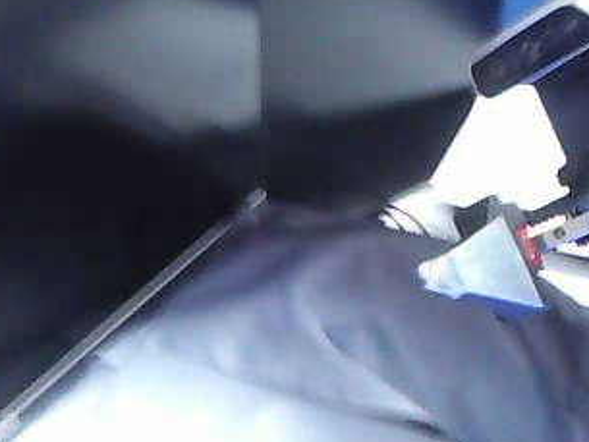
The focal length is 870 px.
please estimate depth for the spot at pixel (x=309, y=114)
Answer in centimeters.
73.0 cm.
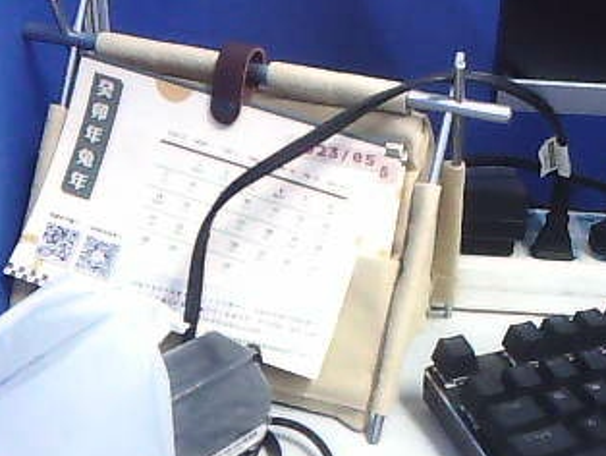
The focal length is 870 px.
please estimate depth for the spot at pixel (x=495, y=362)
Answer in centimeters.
41.0 cm.
